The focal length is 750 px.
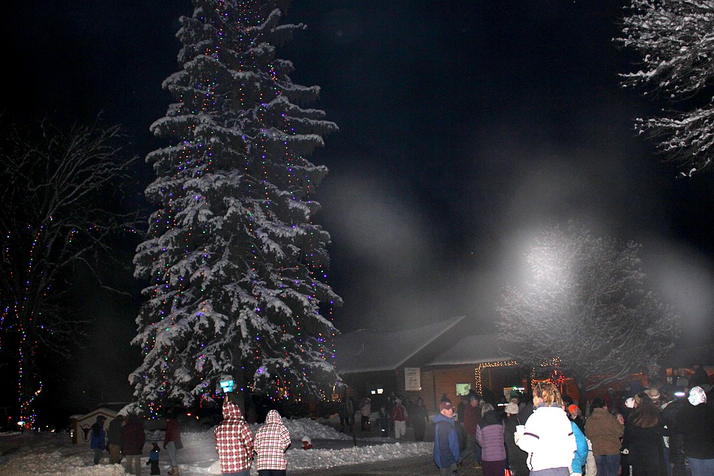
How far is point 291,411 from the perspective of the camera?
39.7 m

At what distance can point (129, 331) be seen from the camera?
141 ft

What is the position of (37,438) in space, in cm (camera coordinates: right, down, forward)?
(-1340, 837, 3087)

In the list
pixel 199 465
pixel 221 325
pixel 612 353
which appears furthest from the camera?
pixel 612 353

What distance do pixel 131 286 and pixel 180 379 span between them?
1675 cm

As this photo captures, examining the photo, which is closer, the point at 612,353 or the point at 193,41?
the point at 193,41

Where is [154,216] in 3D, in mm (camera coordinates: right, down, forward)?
(-7626, -818, 28062)

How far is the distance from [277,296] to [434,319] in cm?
5384

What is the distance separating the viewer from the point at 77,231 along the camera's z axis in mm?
36162

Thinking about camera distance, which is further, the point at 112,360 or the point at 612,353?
the point at 112,360

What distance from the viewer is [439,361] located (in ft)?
168

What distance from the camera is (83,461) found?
2267 cm

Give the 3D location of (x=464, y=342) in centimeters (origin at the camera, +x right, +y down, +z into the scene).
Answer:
(763, 749, 5356)

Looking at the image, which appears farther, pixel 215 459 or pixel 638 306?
pixel 638 306

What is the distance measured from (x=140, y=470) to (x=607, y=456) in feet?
39.7

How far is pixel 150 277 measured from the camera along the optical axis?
94.2 ft

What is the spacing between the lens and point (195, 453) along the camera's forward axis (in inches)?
982

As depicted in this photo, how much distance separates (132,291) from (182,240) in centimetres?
1619

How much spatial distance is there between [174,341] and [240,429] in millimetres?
14796

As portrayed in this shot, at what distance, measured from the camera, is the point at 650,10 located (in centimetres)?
1068

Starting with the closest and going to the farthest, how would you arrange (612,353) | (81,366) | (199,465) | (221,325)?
(199,465) → (221,325) → (612,353) → (81,366)

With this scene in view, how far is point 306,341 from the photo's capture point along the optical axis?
28.5 meters

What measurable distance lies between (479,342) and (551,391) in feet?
149
